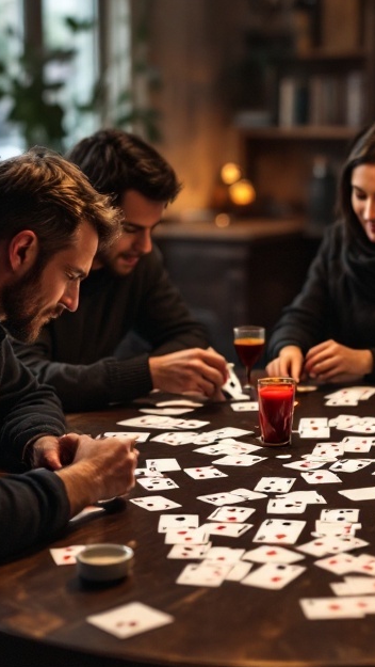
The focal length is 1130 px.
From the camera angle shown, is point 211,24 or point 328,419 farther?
point 211,24

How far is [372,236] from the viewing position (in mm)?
3115

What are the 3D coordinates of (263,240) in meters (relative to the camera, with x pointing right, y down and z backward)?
(0.37, -0.45, -5.47)

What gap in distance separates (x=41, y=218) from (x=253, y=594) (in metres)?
0.74

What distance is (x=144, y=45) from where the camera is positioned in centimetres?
594

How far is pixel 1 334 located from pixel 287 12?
4.70 metres

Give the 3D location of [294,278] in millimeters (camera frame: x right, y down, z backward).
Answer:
(554, -286, -5851)

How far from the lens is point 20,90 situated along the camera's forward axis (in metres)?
4.82

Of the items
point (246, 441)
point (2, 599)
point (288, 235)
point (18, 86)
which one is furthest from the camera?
point (288, 235)

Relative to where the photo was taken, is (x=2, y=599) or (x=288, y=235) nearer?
(x=2, y=599)

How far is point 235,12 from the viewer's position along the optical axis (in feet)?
21.0

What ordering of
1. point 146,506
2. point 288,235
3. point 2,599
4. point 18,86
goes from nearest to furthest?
1. point 2,599
2. point 146,506
3. point 18,86
4. point 288,235

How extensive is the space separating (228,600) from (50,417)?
2.55 ft

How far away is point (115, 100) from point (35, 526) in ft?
14.6

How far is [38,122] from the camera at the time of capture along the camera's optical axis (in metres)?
4.82

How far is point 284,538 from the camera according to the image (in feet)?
5.55

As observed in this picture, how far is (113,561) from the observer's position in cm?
153

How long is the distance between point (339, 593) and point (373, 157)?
1.86 metres

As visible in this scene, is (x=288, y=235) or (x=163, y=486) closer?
(x=163, y=486)

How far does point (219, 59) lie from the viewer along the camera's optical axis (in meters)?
6.40

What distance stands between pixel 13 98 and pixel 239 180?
71.8 inches

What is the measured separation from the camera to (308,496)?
1882 millimetres

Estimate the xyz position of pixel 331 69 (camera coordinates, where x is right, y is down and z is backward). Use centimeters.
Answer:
(79, -145, -622)
